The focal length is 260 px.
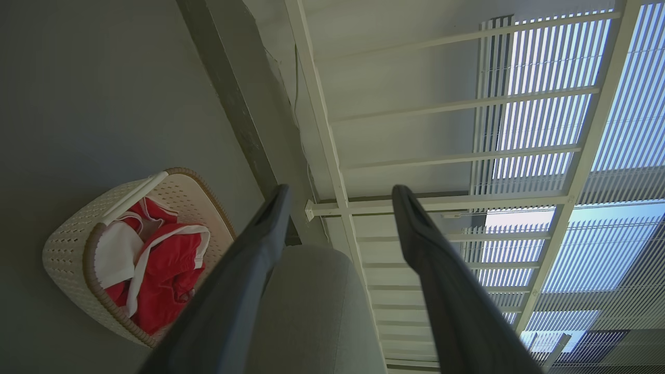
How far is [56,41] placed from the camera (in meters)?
0.354

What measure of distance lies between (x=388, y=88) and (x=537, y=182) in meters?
0.678

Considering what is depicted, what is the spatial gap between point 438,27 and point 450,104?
28.0 centimetres

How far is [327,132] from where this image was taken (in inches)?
34.54

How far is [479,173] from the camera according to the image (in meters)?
0.975

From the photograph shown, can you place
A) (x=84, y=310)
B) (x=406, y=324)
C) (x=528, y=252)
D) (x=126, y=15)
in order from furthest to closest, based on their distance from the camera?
(x=406, y=324) → (x=528, y=252) → (x=126, y=15) → (x=84, y=310)

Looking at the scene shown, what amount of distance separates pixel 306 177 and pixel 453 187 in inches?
26.16

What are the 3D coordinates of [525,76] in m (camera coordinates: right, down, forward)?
(0.617, -0.324, 0.783)

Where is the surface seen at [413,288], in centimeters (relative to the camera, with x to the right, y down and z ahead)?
(43.4, 58.9, 133.7)

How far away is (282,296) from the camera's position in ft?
2.114

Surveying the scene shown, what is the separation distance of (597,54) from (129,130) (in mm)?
1241

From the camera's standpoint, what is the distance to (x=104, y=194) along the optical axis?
384 mm

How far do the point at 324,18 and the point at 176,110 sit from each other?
55.3cm

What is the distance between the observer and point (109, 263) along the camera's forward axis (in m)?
0.365

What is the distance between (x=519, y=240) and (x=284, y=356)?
1.062 meters

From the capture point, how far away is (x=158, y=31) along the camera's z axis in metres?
0.537

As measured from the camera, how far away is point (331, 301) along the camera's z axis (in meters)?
0.631

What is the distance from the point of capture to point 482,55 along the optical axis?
79.3 cm

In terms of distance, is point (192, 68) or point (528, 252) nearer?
point (192, 68)

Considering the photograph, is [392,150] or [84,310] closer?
[84,310]

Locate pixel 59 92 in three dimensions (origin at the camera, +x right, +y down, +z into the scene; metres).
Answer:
(-0.411, -0.129, 0.358)

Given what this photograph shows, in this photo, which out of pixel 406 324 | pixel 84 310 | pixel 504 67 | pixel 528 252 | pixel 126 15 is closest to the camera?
pixel 84 310

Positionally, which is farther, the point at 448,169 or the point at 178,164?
the point at 448,169
